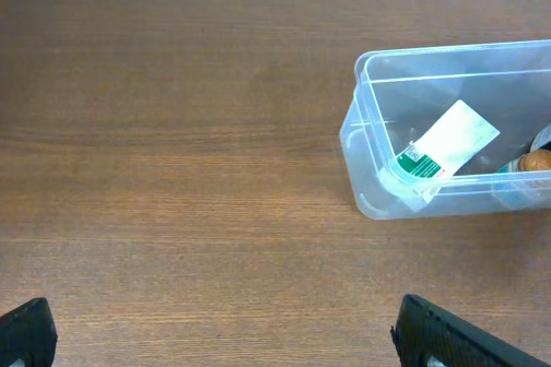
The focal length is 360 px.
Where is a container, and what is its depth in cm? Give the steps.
Location: (513, 79)
Endpoints: (455, 46), (466, 213)
Apparent size = √((466 - 455)² + (213 - 46)²) = 167 px
True size ≈ 15.4 cm
Depth = focal length × true size / apparent size = 360 × 15.4 / 167 = 33.2 cm
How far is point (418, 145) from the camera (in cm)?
34.1
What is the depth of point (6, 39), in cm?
44.9
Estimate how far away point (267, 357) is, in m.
0.292
